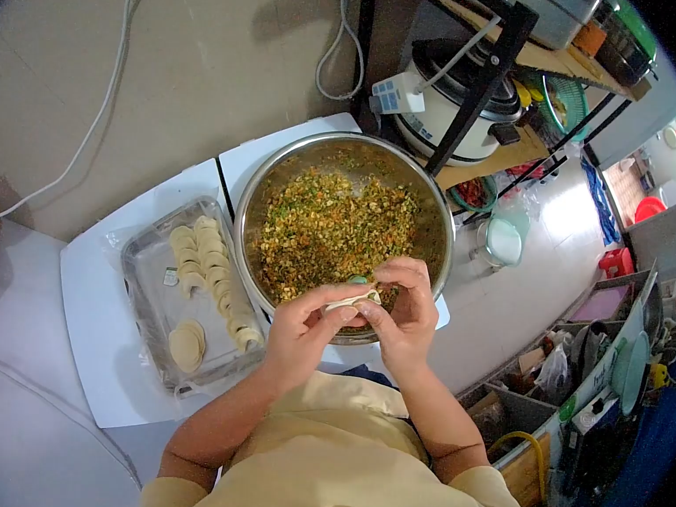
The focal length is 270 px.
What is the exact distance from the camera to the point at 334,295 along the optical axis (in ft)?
0.80

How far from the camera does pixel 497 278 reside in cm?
139.5

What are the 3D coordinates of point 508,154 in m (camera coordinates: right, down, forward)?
(0.467, -0.269, 0.590)

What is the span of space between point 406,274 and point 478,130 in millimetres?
378

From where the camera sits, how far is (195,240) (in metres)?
0.49

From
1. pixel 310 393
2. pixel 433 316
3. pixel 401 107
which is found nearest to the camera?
pixel 433 316

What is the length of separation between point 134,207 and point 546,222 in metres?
2.49

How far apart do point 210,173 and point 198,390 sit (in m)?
0.46

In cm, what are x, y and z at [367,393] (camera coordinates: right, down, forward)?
(5.0, 21.8, 38.3)

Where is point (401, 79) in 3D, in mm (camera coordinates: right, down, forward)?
(112, -288, 373)

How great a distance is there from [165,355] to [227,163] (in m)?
0.43

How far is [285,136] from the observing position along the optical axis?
555mm

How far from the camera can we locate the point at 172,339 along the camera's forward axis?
44.7 cm

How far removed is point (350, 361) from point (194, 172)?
0.55 metres

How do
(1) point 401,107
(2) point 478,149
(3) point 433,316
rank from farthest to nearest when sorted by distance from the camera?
(2) point 478,149 > (1) point 401,107 > (3) point 433,316

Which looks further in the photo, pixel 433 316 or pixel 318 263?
pixel 318 263

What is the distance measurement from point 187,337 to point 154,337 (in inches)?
2.89

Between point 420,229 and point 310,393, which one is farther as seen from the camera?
point 420,229

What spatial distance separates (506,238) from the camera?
1.29m

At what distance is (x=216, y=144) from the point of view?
1.820ft

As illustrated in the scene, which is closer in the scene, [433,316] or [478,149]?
[433,316]

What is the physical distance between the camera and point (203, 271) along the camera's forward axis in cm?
47.9

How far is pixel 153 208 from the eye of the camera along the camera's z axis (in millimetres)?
495
